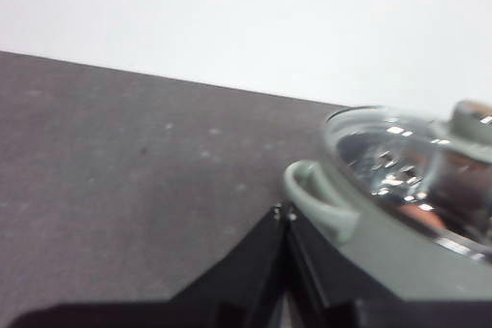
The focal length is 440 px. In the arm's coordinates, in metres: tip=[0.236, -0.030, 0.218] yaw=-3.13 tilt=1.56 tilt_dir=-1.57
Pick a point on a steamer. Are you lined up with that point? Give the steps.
Steamer: at (403, 254)
Going straight down, the gripper lands: below the image
Error right in the image ≈ 0.102 m
Error up in the image ≈ 0.126 m
Image right, in the arm's axes = (cos(yaw), sin(yaw)) = (cos(-3.13), sin(-3.13)) = (-1.000, -0.012)
Image up, in the arm's axes = (-sin(yaw), cos(yaw)) = (0.012, -1.000)
Move = error right * image right + error up * image up = 0.102 * (-1.000, -0.012) + 0.126 * (0.012, -1.000) = (-0.100, -0.127) m
Target = tip + move = (0.236, -0.030) + (-0.100, -0.127) = (0.136, -0.157) m
Distance to move = sqrt((-0.100)^2 + (-0.127)^2) = 0.162 m
Lined up (within 0.02 m)? 0.162 >= 0.02, so no
